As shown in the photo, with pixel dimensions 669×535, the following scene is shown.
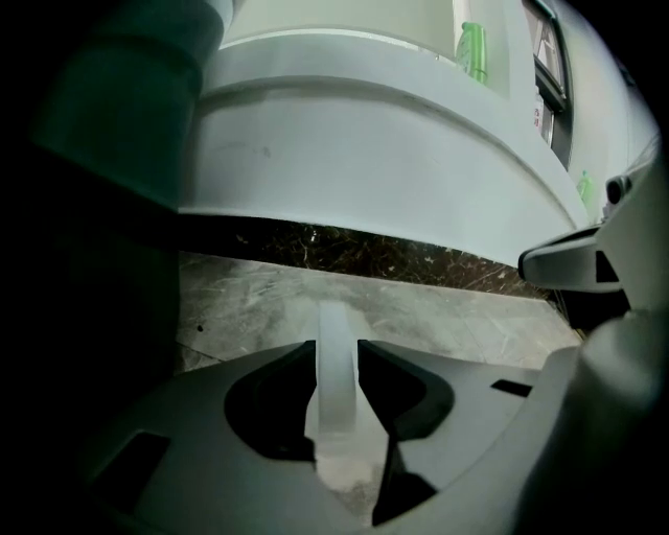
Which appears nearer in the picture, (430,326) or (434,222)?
(430,326)

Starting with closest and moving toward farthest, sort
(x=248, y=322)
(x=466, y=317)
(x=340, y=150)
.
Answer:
1. (x=248, y=322)
2. (x=340, y=150)
3. (x=466, y=317)

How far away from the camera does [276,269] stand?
30.6cm

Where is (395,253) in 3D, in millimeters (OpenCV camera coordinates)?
(117, -24, 295)

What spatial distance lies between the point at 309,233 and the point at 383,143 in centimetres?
19.8

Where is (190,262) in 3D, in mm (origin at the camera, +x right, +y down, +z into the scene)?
(-316, -7, 275)

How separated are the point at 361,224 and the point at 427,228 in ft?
0.43

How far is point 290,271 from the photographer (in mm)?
306

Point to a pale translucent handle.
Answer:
(336,340)

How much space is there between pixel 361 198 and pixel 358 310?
190 millimetres

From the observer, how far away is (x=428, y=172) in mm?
227

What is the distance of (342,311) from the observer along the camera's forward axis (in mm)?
239

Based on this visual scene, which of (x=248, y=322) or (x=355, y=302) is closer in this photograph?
(x=248, y=322)

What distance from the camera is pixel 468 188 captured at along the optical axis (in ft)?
0.75

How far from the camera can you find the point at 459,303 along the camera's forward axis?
0.29m

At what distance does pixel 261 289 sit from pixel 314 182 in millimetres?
203

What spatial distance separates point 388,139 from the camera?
0.21 meters

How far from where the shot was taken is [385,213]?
26.7 centimetres
